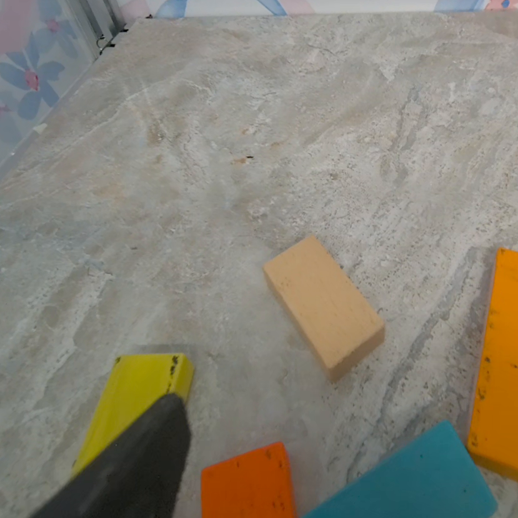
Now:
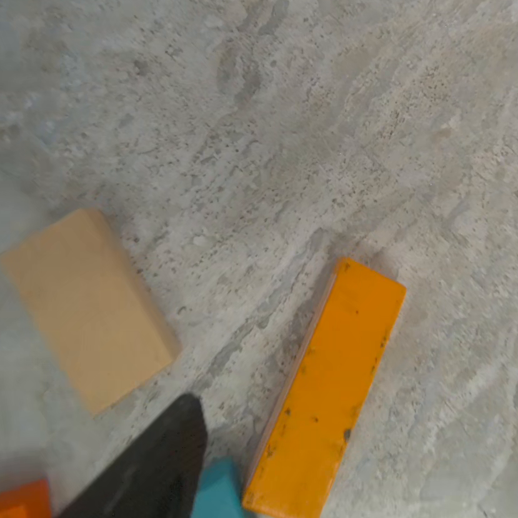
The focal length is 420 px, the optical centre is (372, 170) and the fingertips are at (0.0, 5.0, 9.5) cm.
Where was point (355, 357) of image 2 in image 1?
out of view
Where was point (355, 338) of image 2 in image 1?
out of view
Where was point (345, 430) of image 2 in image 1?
out of view
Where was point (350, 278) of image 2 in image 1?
[507, 259]
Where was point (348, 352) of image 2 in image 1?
out of view
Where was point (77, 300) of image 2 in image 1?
[313, 287]
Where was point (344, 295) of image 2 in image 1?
[506, 270]
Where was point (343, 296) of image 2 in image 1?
[506, 271]
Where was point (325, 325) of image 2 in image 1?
[497, 295]
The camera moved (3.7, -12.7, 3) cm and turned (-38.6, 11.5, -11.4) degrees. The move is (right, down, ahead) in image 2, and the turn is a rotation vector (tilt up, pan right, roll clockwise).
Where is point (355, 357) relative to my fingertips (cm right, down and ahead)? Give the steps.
Match in image 1: out of view, so can't triangulate
Depth ≈ 15.7 cm
Right of the camera ≈ -0.6 cm
Down from the camera ≈ 6.5 cm
Offset = (right, down, depth) - fingertips = (-0.6, 6.5, 15.7) - (0.0, 5.0, 9.5) = (-0.6, 1.5, 6.2) cm
Would the fingertips close on that exact spot? no
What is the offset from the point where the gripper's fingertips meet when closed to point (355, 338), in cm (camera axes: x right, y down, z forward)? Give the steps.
Match in image 1: out of view, so can't triangulate
Depth ≈ 15.7 cm
Right of the camera ≈ -0.6 cm
Down from the camera ≈ 5.9 cm
Offset = (right, down, depth) - fingertips = (-0.6, 5.9, 15.7) - (0.0, 5.0, 9.5) = (-0.6, 0.9, 6.2) cm
Would the fingertips close on that exact spot? no
